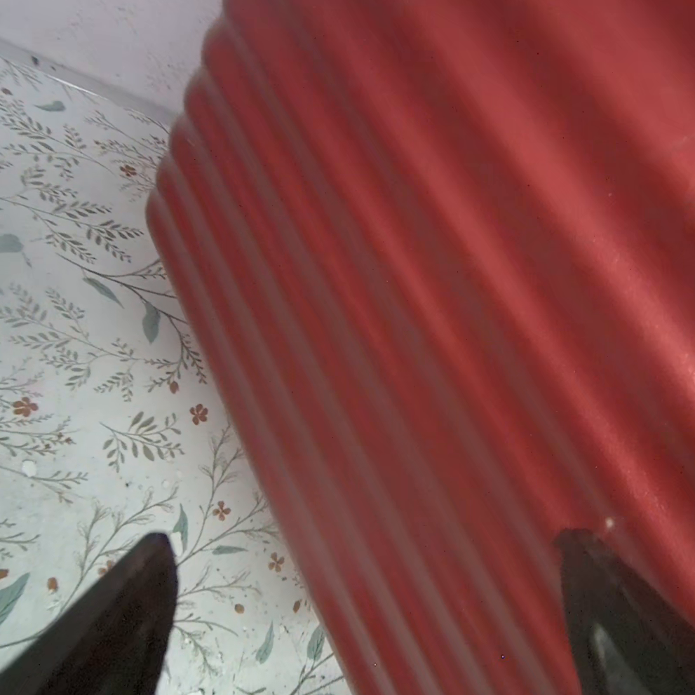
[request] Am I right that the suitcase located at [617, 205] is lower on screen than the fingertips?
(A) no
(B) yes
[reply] A
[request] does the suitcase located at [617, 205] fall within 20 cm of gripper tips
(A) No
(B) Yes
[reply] B
